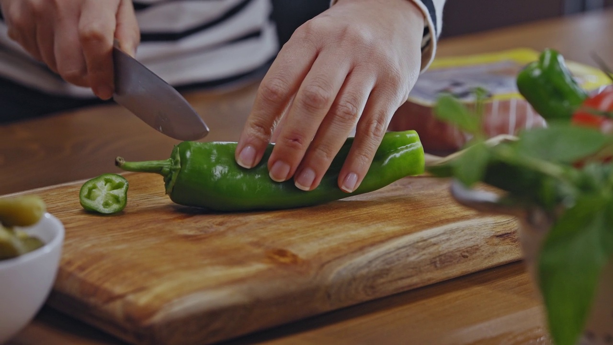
From the image, the width of the kitchen knife seen at column 154, row 99 is estimated at 29 millimetres.
Edge to edge, the green chili pepper seen at column 255, row 184 spans 38 millimetres.
The sliced pepper ring seen at column 104, row 194 measures 29 millimetres across.
As for the green plant leaf seen at column 562, row 143 and the kitchen knife seen at column 154, row 99, the farther away is the kitchen knife.
The green chili pepper seen at column 255, row 184 is at a depth of 629 millimetres.
The depth of the sliced pepper ring seen at column 104, row 194 is 638 millimetres.
